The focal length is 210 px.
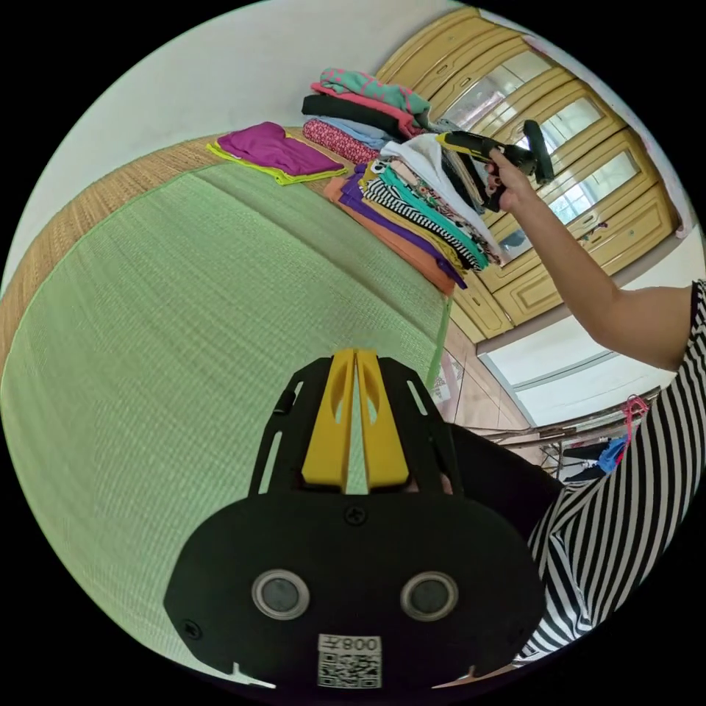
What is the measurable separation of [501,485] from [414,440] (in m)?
0.359

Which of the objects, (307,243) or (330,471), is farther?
(307,243)

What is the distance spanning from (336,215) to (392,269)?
0.186 m

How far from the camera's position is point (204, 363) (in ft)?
0.669

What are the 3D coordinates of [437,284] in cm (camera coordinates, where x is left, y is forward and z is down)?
(-21.4, 49.1, -19.4)

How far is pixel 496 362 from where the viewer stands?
60.30 inches

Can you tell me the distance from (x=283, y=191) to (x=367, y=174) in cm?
24.8

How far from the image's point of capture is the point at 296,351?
266mm

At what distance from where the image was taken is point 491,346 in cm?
150.9

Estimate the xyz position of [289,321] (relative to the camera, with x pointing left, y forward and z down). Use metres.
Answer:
(0.091, 0.276, -0.052)

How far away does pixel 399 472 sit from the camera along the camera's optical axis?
6.2cm

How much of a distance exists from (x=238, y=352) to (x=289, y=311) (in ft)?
0.303

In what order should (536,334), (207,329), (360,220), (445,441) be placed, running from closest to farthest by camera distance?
1. (445,441)
2. (207,329)
3. (360,220)
4. (536,334)

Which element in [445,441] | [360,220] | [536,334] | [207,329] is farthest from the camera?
[536,334]

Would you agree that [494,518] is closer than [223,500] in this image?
Yes

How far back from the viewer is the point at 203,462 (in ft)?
0.554

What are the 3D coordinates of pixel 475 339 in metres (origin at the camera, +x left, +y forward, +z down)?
(-1.047, 1.627, -0.175)

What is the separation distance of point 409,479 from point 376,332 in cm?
29.4

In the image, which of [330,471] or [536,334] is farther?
[536,334]

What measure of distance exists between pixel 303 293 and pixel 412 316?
0.221 meters

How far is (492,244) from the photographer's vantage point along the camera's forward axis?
37.9 centimetres

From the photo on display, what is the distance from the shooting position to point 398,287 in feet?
1.376

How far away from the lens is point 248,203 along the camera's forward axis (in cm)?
30.7
